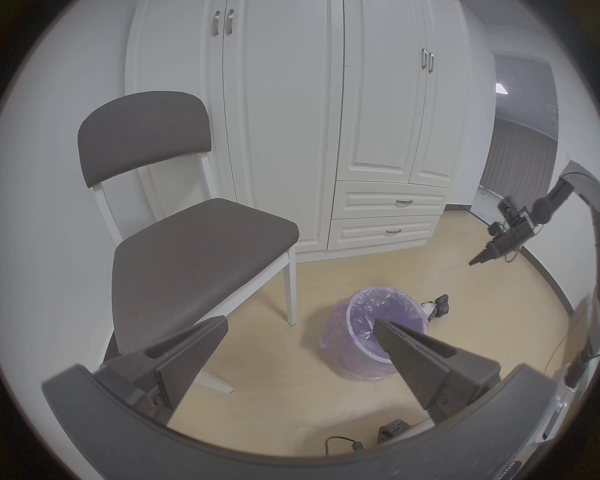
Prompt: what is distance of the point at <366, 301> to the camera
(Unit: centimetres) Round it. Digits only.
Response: 42

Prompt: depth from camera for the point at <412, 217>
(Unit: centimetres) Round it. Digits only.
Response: 82

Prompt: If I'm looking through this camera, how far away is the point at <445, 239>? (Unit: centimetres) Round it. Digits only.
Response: 108

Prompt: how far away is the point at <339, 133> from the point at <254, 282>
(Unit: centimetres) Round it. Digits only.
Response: 57

